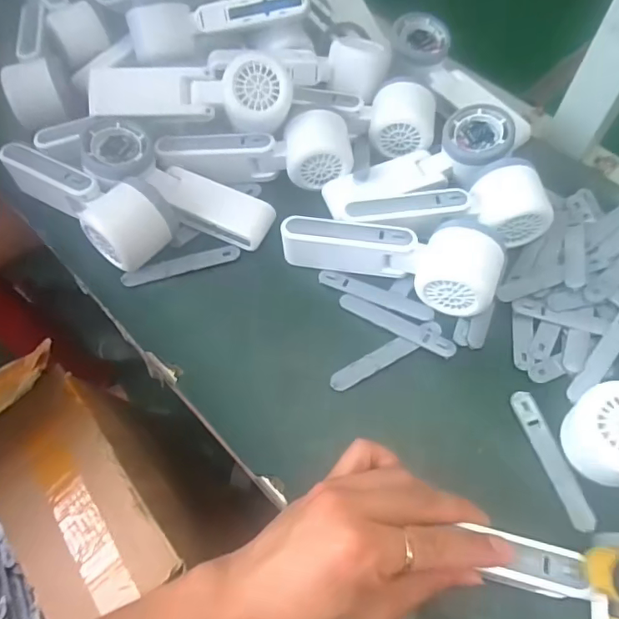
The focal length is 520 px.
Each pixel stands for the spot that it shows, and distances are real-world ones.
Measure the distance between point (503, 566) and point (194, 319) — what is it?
263 mm

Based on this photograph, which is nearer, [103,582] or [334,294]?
[334,294]

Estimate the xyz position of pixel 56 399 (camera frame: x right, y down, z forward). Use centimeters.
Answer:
(-28.5, 10.1, 58.1)

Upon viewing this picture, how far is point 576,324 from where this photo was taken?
15.43 inches

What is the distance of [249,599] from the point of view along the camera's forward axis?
0.922 ft

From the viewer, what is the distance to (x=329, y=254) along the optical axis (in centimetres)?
40.8

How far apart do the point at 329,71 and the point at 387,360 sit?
0.911 ft

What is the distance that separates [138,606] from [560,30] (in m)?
0.696

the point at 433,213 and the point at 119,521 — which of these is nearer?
the point at 433,213

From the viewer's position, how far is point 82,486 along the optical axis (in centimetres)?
56.4

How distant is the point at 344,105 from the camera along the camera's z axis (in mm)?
462

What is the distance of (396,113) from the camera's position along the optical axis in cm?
45.8

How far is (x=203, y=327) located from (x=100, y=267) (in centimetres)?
9.9

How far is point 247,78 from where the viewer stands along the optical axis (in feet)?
1.356

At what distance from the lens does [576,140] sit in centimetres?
46.3

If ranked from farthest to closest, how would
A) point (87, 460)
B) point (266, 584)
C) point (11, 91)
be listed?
point (87, 460) → point (11, 91) → point (266, 584)

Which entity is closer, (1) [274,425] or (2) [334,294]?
(1) [274,425]

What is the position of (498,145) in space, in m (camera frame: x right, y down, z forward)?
(0.154, -0.134, 0.422)

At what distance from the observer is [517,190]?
40.7 cm

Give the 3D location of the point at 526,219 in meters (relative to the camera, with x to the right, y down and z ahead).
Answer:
(0.172, -0.071, 0.408)

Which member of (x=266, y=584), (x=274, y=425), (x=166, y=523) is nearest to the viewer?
(x=266, y=584)

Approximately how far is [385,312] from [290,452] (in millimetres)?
129
